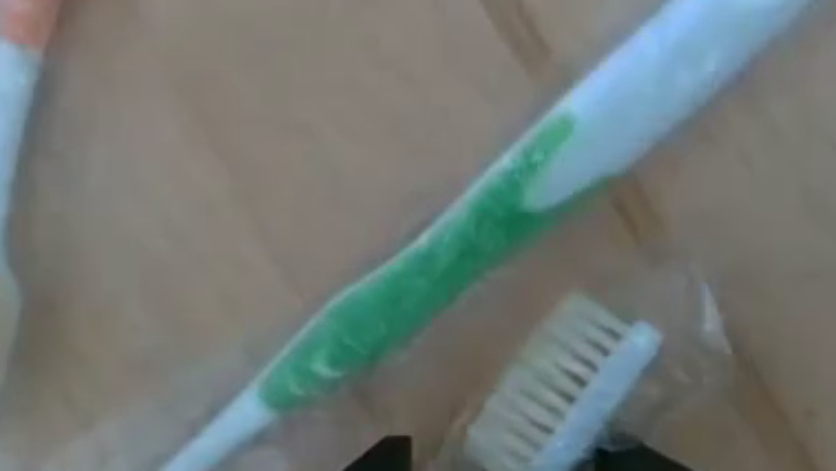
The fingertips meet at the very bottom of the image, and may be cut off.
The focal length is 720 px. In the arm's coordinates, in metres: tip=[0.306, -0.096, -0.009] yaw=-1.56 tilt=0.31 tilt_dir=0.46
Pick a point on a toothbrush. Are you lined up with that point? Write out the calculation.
Toothbrush: at (649, 85)
Spot straight below the gripper: (503, 459)
Offset right in the picture ≈ 0.020 m
Offset up in the picture ≈ 0.053 m
Picture right, in the arm's axes = (cos(yaw), sin(yaw)) = (cos(-1.56), sin(-1.56)) = (0.011, -1.000)
Picture up, in the arm's axes = (-sin(yaw), cos(yaw)) = (1.000, 0.011)
Move = offset right × picture right + offset up × picture up = 0.020 × (0.011, -1.000) + 0.053 × (1.000, 0.011) = (0.053, -0.019) m
New position = tip + move = (0.306, -0.096) + (0.053, -0.019) = (0.359, -0.115) m
Distance to move = √(0.053² + (-0.019)²) = 0.056 m
Lined up (within 0.02 m)? 0.056 ≥ 0.02, so no
